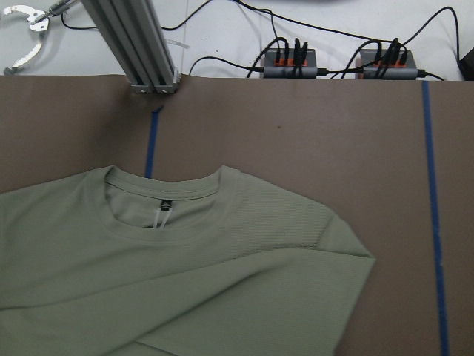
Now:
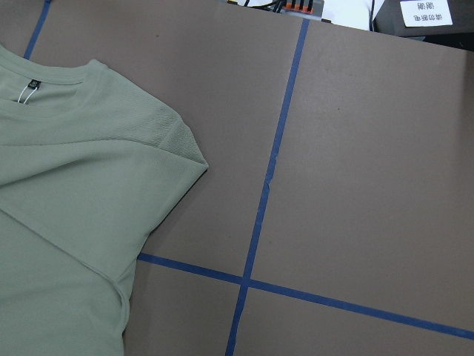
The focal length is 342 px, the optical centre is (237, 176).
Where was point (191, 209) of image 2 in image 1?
[370, 309]
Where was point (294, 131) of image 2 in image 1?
[449, 202]
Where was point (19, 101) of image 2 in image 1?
[156, 227]
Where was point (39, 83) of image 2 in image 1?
[171, 202]
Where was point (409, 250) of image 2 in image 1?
out of view
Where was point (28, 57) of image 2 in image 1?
[150, 175]
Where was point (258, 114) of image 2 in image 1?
[408, 191]
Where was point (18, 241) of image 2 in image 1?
out of view
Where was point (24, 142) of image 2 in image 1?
[172, 270]
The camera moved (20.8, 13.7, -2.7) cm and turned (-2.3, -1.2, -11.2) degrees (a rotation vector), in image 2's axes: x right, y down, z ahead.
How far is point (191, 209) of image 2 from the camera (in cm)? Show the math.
Match in image 1: (370, 309)
Lens distortion: small
Corrected for the turn = (370, 309) rotated by (2.3, 1.2, 11.2) degrees = (349, 318)
Shift in x = 349 - 191 = 158 px
Pixels from centre = 349 - 237 = 112 px
Depth = (focal length × move right - pixels from centre × move ahead) / shift = (342 × 20.8 - 112 × (-2.7)) / 158 = (7113.6 - (-302.4)) / 158 = 7416 / 158 = 46.9 cm
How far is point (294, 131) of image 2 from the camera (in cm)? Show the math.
Match in image 1: (449, 202)
Lens distortion: small
Corrected for the turn = (449, 202) rotated by (2.3, 1.2, 11.2) degrees = (450, 230)
Shift in x = 450 - 294 = 156 px
Pixels from centre = 450 - 237 = 213 px
Depth = (focal length × move right - pixels from centre × move ahead) / shift = (342 × 20.8 - 213 × (-2.7)) / 156 = (7113.6 - (-575.1)) / 156 = 7688.7 / 156 = 49.3 cm
